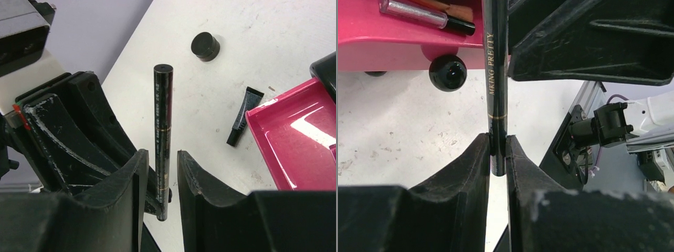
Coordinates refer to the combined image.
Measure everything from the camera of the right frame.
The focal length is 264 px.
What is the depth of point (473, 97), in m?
0.440
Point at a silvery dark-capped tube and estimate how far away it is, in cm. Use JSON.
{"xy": [420, 13], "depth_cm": 22.3}
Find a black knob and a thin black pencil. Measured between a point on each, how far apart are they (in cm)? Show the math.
Black knob: pixel (447, 72), depth ≈ 20.6 cm
Thin black pencil: pixel (496, 51), depth ≈ 10.6 cm
Offset in the image plane ≈ 4.2 cm
Depth offset = 20.6 - 10.6 = 10.0 cm
Total distance = sqrt(offset in the image plane^2 + depth offset^2) = sqrt(4.2^2 + 10.0^2) = 10.8 cm
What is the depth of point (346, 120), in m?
0.290
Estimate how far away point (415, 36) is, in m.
0.225
